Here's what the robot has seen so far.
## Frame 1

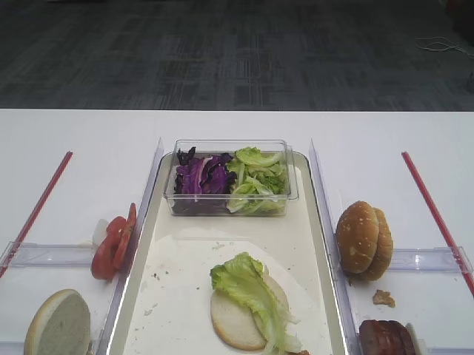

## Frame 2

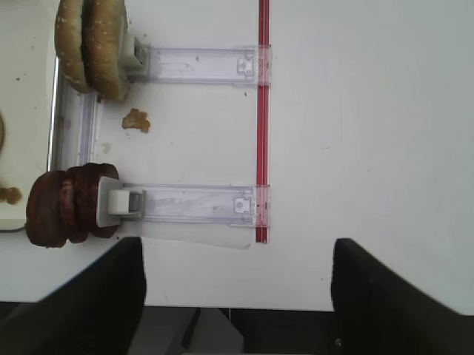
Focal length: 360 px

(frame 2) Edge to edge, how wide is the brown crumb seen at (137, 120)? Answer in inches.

1.0 inches.

